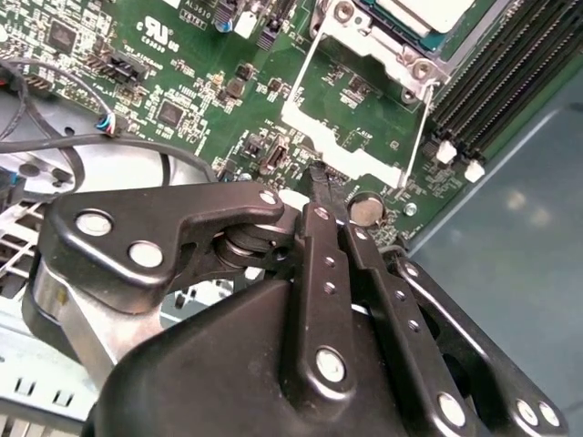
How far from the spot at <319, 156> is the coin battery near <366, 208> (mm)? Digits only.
43
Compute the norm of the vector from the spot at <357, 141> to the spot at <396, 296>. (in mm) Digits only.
121
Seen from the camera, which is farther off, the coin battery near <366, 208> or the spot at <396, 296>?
coin battery near <366, 208>
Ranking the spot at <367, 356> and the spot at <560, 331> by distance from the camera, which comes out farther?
spot at <560, 331>
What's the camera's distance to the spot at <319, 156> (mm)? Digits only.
202
